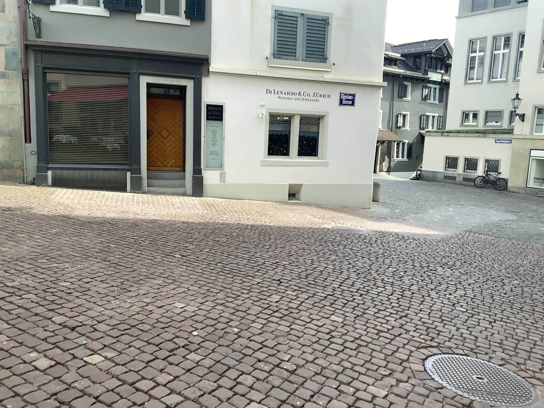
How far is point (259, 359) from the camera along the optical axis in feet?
9.78

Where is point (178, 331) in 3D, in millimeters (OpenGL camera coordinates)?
(-635, -908, -3230)

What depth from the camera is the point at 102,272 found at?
4.38 meters

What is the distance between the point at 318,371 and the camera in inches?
115

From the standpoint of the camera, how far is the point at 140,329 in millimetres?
3180

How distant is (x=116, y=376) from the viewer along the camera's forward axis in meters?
2.55

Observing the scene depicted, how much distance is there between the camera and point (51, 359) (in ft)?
8.62

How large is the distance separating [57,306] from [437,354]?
2.90m

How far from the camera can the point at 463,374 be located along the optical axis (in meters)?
3.20

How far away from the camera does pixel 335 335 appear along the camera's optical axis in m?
3.55

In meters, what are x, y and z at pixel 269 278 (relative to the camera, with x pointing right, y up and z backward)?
(0.03, -0.81, -4.93)

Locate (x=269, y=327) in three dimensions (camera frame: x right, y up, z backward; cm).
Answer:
(2, -96, -355)

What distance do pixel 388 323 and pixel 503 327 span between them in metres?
1.15

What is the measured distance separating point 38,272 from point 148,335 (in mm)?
1694

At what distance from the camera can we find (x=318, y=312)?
4.03 metres
